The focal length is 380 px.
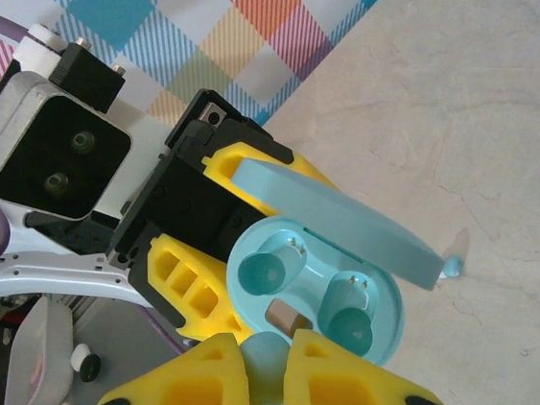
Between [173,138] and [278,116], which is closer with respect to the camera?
[173,138]

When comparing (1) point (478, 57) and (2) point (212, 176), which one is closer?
(2) point (212, 176)

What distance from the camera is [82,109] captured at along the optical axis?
120 mm

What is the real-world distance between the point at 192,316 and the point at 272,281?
0.108ft

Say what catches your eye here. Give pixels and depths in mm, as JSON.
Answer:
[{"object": "table", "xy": [494, 127], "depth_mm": 419}]

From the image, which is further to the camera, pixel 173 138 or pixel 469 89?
pixel 469 89

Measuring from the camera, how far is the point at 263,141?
0.476 ft

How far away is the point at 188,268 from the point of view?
0.463ft

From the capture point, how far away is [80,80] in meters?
0.137

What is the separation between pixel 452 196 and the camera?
414 millimetres

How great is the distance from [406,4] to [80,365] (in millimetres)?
839

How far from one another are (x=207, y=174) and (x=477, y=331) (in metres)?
0.315

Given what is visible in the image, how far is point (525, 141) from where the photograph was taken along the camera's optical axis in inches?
15.42

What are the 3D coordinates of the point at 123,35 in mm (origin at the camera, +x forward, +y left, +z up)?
(563, 220, 251)

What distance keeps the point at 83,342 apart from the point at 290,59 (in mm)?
697

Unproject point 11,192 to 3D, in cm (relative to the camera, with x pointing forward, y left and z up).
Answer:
(11.8, 8.3, 0.3)

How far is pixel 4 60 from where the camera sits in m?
0.519

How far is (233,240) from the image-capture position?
0.182 m
